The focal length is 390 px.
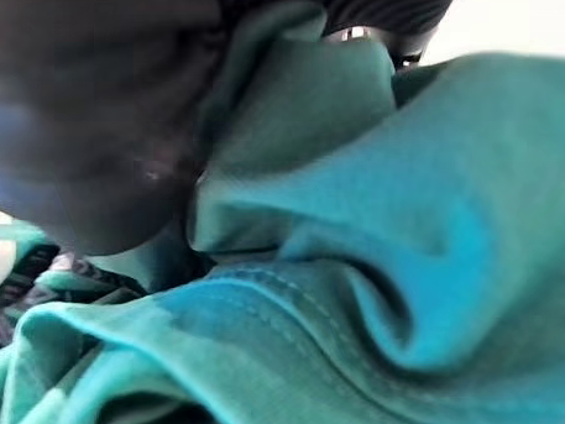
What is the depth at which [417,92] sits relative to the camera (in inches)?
2.83

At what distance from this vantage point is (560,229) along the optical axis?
0.07 meters

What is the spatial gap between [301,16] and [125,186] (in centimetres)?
4.4

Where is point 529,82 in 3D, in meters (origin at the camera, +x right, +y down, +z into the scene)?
(0.041, -0.022, 0.068)

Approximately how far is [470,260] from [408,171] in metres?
0.02

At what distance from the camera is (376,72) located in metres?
0.07

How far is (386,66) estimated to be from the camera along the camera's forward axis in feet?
0.25

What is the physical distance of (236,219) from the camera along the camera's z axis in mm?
72

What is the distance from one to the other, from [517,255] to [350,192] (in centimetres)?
3.3

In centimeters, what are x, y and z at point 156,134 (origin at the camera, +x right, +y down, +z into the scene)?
(-2.2, -1.3, 6.7)

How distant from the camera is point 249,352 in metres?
0.06

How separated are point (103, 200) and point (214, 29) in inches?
1.40

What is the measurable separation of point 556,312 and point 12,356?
0.10 m

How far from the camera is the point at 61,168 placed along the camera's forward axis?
65 millimetres

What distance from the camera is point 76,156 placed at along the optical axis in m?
0.06

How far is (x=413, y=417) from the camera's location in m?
0.06

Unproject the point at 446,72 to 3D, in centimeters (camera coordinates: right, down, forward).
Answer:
(2.8, -2.3, 6.9)
